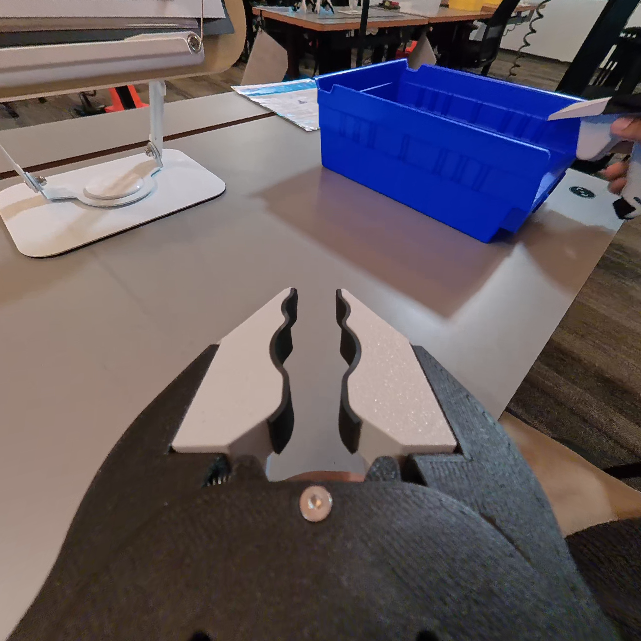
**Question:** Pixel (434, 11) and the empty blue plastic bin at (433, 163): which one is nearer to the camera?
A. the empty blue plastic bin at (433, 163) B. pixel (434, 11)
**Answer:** A.

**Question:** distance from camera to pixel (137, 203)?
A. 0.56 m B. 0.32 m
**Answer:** B.

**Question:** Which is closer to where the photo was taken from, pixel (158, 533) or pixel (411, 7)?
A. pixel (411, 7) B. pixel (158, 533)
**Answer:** B.

